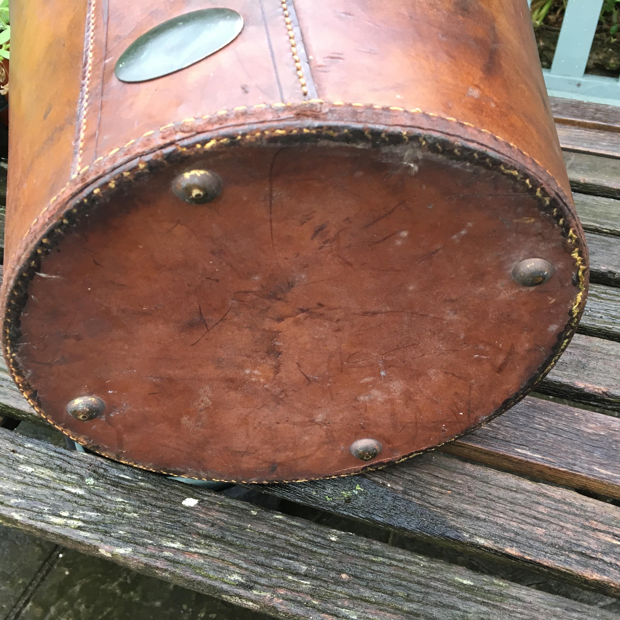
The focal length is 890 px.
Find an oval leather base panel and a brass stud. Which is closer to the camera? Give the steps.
Oval leather base panel: at (295, 312), depth ≈ 45.8 cm
Brass stud: at (198, 186), depth ≈ 39.0 cm
Compare the depths: 39.0 < 45.8
Closer to the camera: brass stud
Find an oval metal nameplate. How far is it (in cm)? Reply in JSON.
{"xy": [178, 43], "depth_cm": 39.9}
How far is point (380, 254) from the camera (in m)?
0.431
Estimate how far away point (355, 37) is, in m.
0.399
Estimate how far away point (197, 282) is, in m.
0.437
